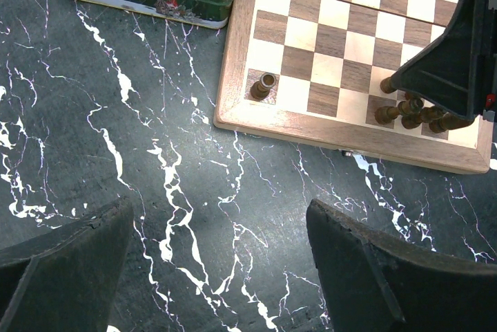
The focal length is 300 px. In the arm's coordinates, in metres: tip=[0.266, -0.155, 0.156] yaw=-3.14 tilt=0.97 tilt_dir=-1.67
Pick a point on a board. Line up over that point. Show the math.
Board: at (331, 45)
Going straight down, the gripper lands at: (200, 200)
Error right in the picture ≈ 0.124 m
Error up in the picture ≈ 0.150 m
Picture right, in the arm's axes = (cos(yaw), sin(yaw)) = (cos(-3.14), sin(-3.14)) = (-1.000, -0.002)
Picture up, in the arm's axes = (-sin(yaw), cos(yaw)) = (0.002, -1.000)
Move = error right * picture right + error up * picture up = 0.124 * (-1.000, -0.002) + 0.150 * (0.002, -1.000) = (-0.124, -0.150) m
Target = tip + move = (0.266, -0.155) + (-0.124, -0.150) = (0.142, -0.305) m
Distance to move = sqrt((-0.124)^2 + (-0.150)^2) = 0.195 m
Lined up before moving (within 0.02 m)? 0.195 >= 0.02, so no
